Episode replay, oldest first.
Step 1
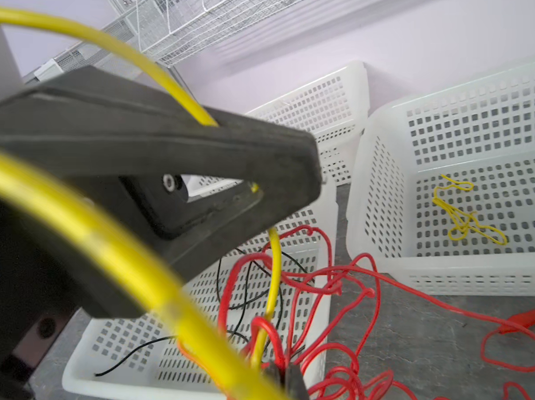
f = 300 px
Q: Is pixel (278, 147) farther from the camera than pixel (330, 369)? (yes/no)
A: no
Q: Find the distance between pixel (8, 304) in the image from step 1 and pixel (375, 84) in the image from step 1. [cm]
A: 62.8 centimeters
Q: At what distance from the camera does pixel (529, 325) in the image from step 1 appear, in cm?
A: 25.2 centimeters
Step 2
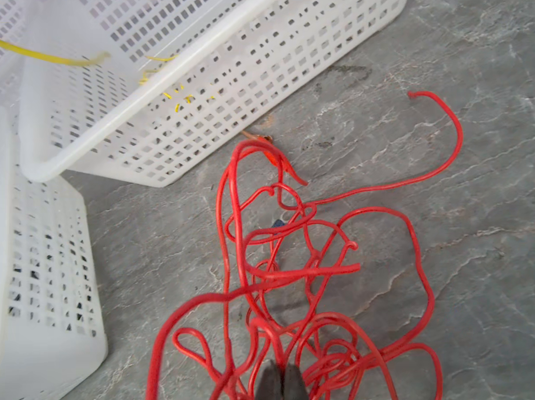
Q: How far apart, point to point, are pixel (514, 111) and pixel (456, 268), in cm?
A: 10.6 centimeters
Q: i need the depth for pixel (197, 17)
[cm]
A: 38.2 centimeters
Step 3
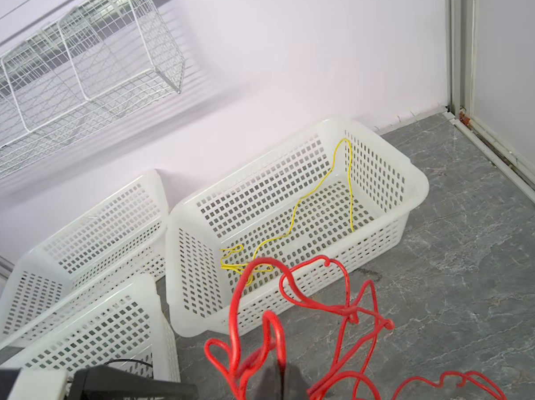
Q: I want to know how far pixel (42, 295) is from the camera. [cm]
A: 63.4 centimeters
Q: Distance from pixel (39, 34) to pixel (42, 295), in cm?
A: 46.6 centimeters
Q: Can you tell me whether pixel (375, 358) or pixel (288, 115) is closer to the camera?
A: pixel (375, 358)
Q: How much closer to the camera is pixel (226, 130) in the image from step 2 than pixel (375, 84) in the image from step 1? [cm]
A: 32.0 centimeters
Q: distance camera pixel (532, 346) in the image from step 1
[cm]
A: 24.2 centimeters
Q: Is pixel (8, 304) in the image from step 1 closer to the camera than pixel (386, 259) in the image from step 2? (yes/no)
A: yes
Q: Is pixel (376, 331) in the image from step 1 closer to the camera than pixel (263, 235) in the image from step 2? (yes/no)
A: no
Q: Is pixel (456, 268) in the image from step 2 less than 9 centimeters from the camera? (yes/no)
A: no
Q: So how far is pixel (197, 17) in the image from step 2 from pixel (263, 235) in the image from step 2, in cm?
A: 29.3 centimeters
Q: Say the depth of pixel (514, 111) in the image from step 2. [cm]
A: 19.0 centimeters
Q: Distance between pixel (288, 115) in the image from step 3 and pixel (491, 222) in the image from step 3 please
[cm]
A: 40.0 centimeters
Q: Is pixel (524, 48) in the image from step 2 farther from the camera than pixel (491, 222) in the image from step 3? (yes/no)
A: no
